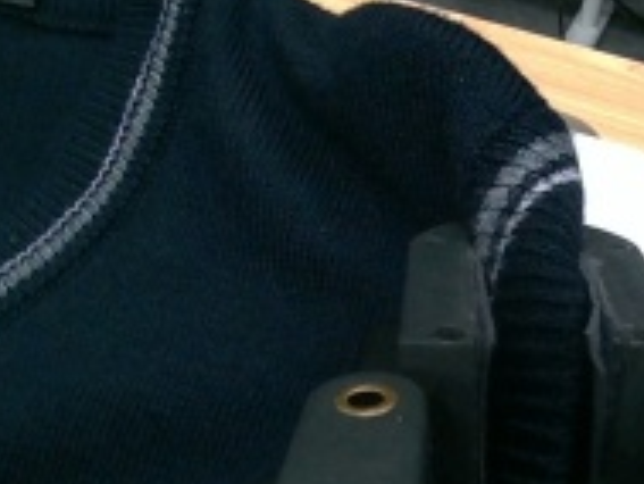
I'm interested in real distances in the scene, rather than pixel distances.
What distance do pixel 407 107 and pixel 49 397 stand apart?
0.344 feet

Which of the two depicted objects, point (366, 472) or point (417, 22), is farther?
point (417, 22)

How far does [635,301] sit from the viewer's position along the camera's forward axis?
0.086 metres

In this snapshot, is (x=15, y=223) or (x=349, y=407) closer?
(x=349, y=407)

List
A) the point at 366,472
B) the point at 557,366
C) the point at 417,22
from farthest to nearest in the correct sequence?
the point at 417,22, the point at 557,366, the point at 366,472

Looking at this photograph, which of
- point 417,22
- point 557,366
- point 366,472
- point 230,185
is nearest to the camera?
point 366,472

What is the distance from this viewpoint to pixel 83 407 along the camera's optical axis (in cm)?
17.8

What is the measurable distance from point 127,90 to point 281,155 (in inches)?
2.10

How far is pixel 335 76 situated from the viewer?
0.178 metres

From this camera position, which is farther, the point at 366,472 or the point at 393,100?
the point at 393,100

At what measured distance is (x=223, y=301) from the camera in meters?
0.187

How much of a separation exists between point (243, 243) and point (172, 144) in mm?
36

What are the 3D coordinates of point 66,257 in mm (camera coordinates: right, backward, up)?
(-63, -201, -4)

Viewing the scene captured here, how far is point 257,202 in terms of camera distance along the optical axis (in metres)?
0.191

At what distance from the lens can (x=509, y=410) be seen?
0.295ft

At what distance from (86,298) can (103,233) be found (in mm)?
18

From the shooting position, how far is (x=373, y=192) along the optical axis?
177mm

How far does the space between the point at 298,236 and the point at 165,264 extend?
3.6 centimetres

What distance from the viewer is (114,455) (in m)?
0.172

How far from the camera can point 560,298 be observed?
92 millimetres

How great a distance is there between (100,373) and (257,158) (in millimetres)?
63

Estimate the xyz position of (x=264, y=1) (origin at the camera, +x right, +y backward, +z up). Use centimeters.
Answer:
(-1.4, -20.5, 6.4)

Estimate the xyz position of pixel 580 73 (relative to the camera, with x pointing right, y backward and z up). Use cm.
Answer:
(13.0, -35.8, 8.5)
